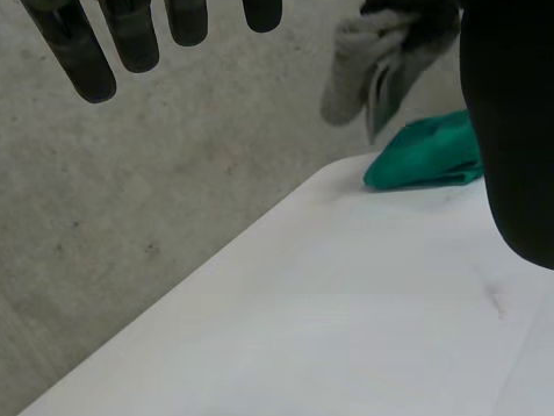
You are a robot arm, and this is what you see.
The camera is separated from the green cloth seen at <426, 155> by 57.8 cm.
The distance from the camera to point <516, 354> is 30.6 cm.
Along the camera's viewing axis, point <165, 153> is 74.7 cm out.
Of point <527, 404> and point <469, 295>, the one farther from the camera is point <469, 295>.
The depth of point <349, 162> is 91.6 cm.
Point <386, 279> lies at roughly 46.0 cm from the camera.
